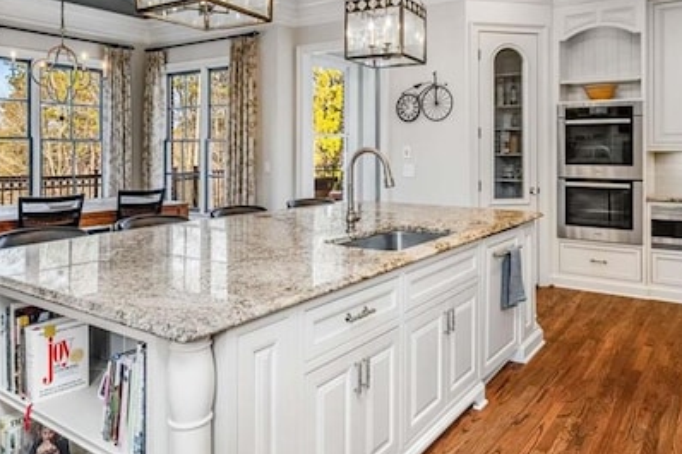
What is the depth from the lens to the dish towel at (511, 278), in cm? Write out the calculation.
Edges: (513, 247), (513, 308)
Real size parallel to the image plane ~ 34.4 cm
Size in pixels = 308 - 247 = 61 px
Focal length ~ 570 px
Distance from the camera = focal length * real size / size in pixels = 570 * 34.4 / 61 = 321.4 cm
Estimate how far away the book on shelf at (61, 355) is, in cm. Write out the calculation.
Edges: (56, 318), (56, 396)
Real size parallel to the image plane ~ 25.9 cm
Size in pixels = 396 - 318 = 78 px
Distance from the camera = focal length * real size / size in pixels = 570 * 25.9 / 78 = 189.3 cm
